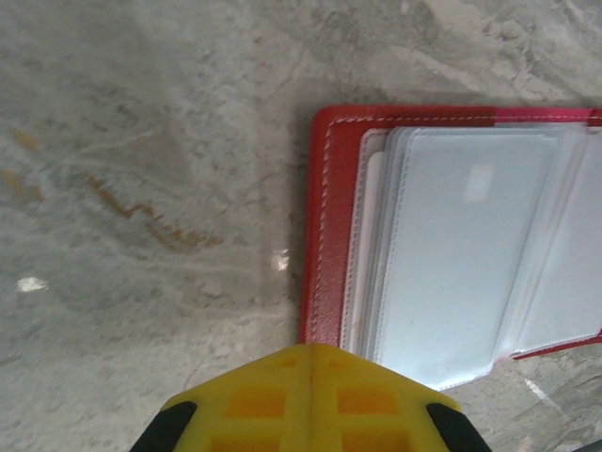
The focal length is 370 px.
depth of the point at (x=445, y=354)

Looks like 13.1cm.

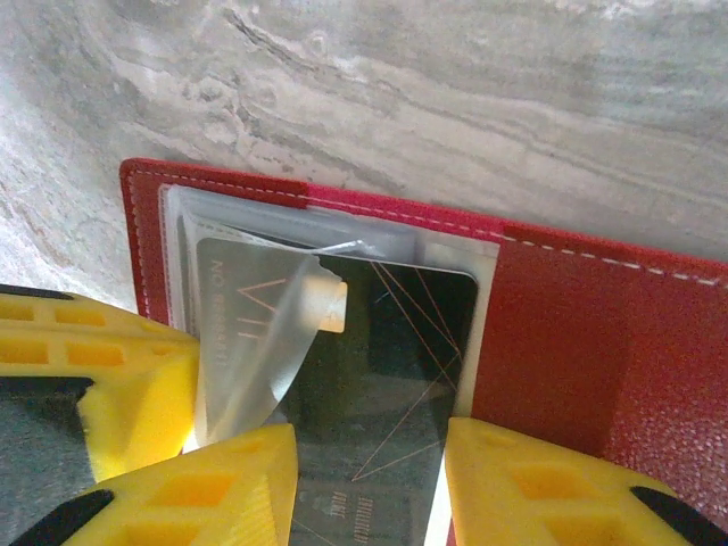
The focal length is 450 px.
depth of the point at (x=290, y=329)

Looks like 9.5cm.

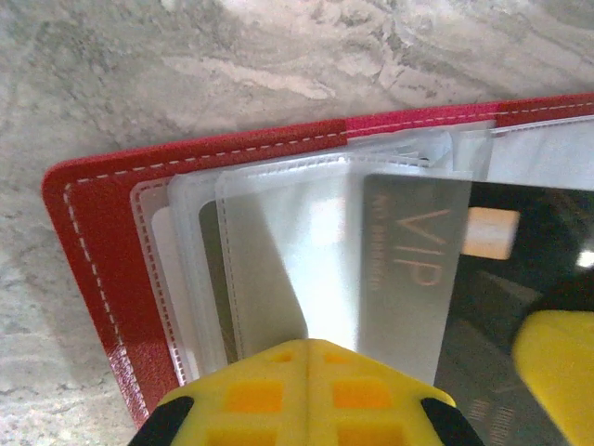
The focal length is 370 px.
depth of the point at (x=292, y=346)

Looks like 8.5cm.

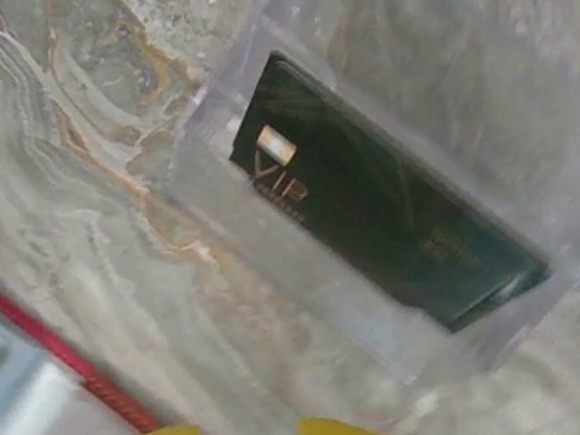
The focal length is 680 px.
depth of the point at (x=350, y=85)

Looks like 22.2cm.

